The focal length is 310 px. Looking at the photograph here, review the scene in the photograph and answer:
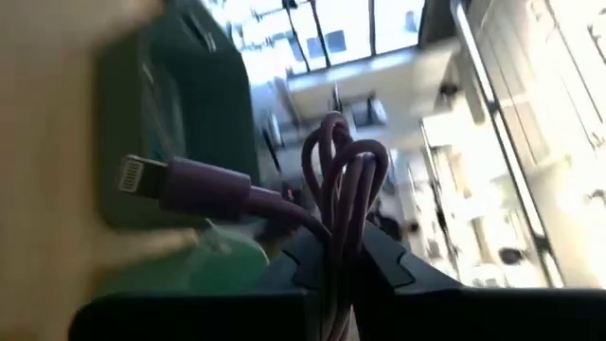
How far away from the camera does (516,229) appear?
11.024 feet

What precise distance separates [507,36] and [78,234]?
167.41 inches

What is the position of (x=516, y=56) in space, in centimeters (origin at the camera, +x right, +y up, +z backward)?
(225.8, 123.9, -330.4)

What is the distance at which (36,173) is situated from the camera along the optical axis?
260 millimetres

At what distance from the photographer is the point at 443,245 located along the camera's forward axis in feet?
12.614

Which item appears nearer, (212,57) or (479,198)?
(212,57)

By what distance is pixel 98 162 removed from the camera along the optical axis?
1.052ft

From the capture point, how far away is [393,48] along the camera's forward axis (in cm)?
500.1

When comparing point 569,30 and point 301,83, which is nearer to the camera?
point 569,30

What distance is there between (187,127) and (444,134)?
4.728 m

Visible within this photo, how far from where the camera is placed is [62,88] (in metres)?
0.300

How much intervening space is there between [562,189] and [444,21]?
2882mm

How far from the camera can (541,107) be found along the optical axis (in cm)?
308.2

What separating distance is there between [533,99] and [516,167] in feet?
2.415

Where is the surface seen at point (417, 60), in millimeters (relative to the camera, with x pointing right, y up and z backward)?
(1687, 1717, -4764)

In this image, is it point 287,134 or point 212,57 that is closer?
point 212,57

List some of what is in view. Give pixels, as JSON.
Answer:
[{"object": "flat silver plug", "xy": [137, 175]}, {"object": "coiled purple cable", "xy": [342, 170]}]

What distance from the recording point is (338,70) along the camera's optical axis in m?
5.026
